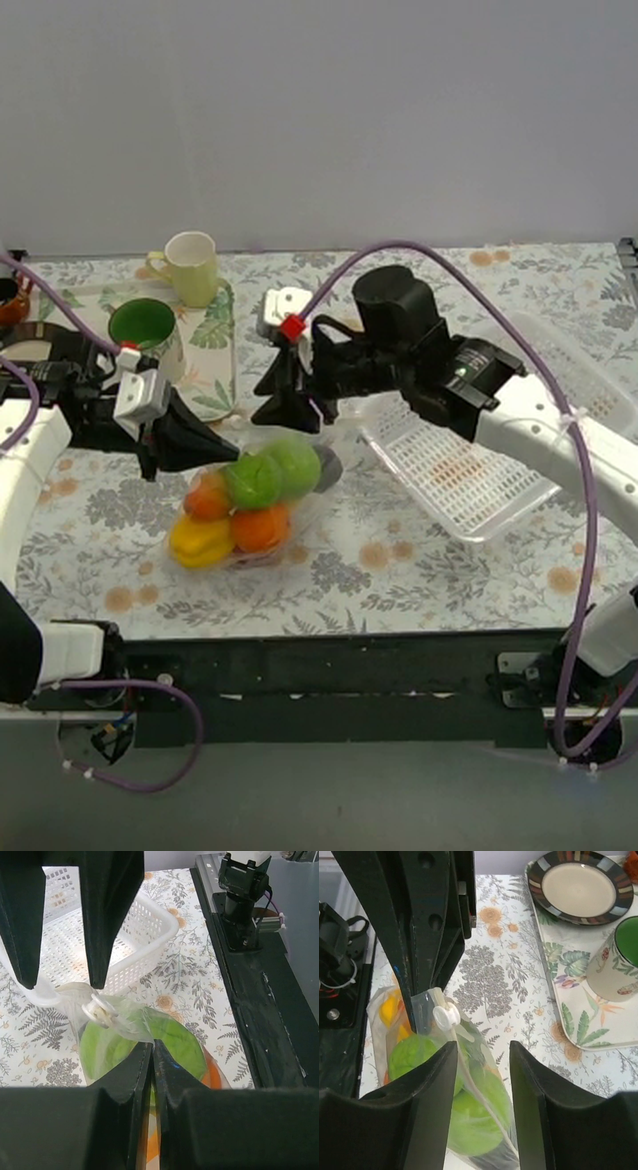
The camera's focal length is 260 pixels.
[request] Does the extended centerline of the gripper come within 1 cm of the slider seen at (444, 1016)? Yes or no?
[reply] no
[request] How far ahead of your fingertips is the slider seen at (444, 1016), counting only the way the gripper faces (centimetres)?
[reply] approx. 1.7 cm
